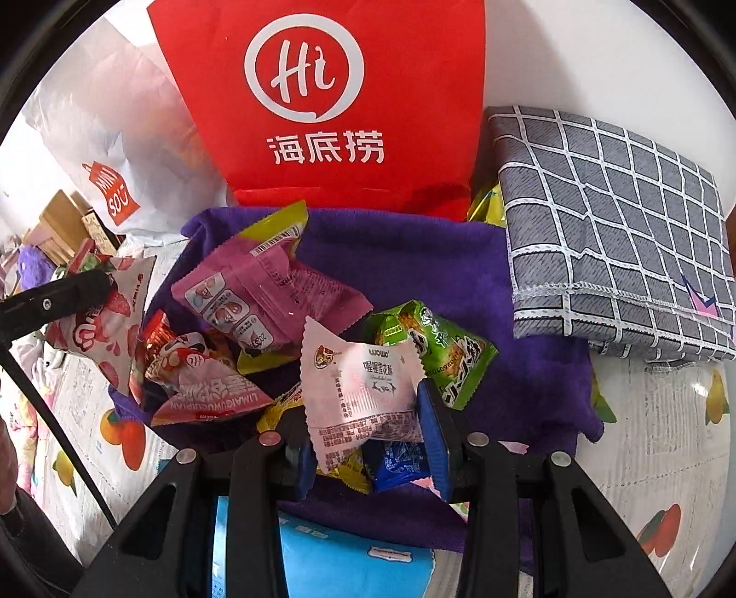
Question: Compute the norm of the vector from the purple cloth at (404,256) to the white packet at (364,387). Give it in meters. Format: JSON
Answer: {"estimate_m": 0.145}

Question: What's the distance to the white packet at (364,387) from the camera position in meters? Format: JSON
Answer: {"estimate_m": 0.099}

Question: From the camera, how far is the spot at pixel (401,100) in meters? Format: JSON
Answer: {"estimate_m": 0.137}

